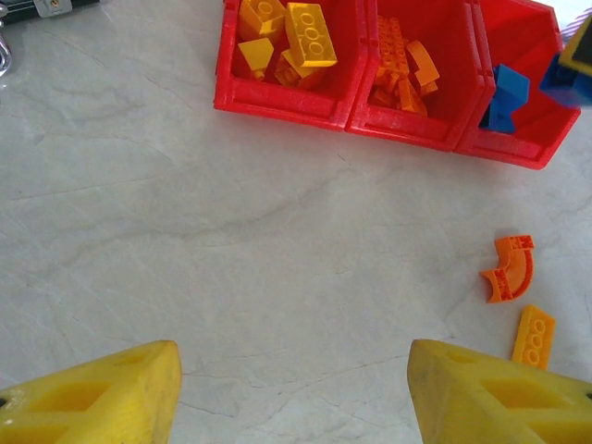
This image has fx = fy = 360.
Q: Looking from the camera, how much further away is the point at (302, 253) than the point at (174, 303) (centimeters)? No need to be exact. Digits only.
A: 4
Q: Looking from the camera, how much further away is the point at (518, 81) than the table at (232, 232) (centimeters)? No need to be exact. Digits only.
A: 6
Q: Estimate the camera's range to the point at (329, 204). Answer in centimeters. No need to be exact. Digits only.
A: 34
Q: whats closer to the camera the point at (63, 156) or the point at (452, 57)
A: point at (63, 156)
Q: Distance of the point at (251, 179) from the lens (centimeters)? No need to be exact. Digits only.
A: 33
